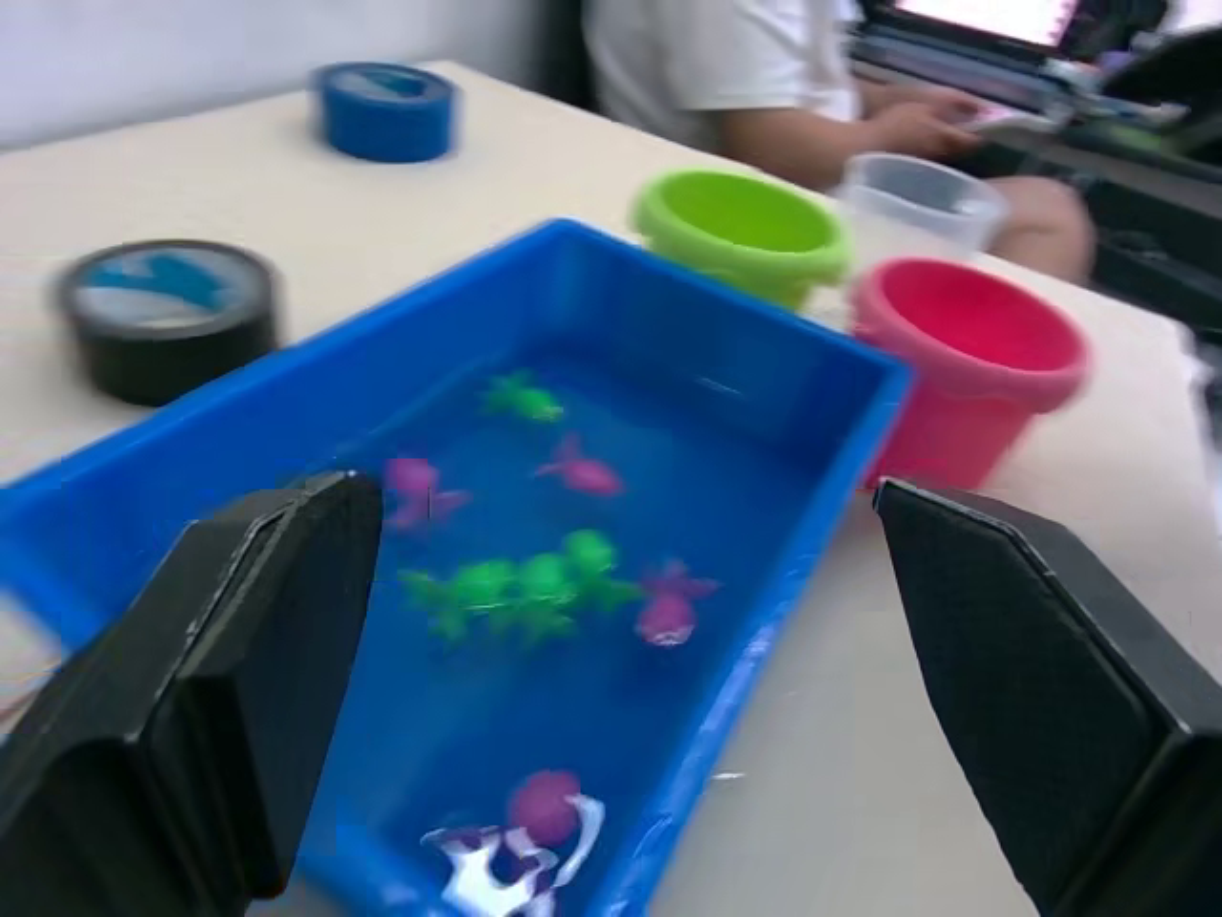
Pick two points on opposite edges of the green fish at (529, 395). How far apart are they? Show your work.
Actual size ≈ 3.4 cm
Opposite edges: (491, 387), (556, 402)
Size in the image = √((556 - 491)² + (402 - 387)²) = 67 px
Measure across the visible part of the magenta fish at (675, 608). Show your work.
Actual size ≈ 2.2 cm
Opposite edges: (644, 590), (693, 619)
Size in the image = √((693 - 644)² + (619 - 590)²) = 57 px
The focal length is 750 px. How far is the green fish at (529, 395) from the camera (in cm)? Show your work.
Depth = focal length × actual size / size in the image = 750 × 3.4 / 67 = 38.1 cm
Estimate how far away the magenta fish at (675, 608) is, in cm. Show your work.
Depth = focal length × actual size / size in the image = 750 × 2.2 / 57 = 28.9 cm
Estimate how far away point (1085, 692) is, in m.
0.063
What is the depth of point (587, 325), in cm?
40.0
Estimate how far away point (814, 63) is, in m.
0.886
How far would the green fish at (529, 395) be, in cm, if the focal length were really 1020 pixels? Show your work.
Depth = focal length × actual size / size in the image = 1020 × 3.4 / 67 = 51.8 cm
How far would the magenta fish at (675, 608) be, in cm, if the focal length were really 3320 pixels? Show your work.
Depth = focal length × actual size / size in the image = 3320 × 2.2 / 57 = 128.1 cm
